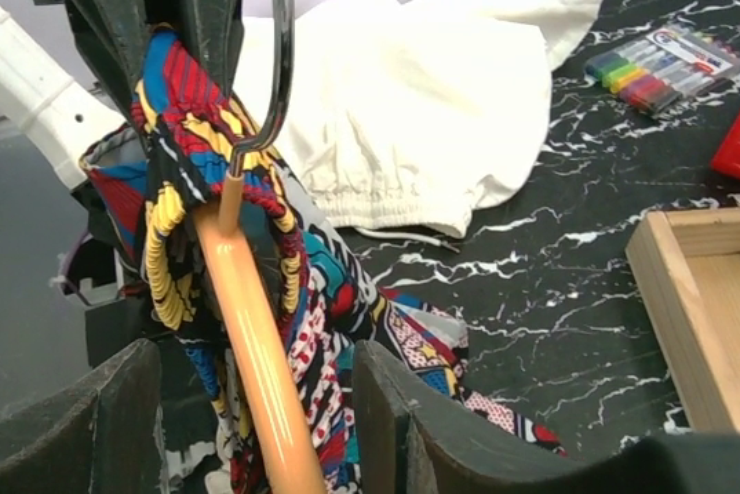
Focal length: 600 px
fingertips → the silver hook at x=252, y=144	51 mm
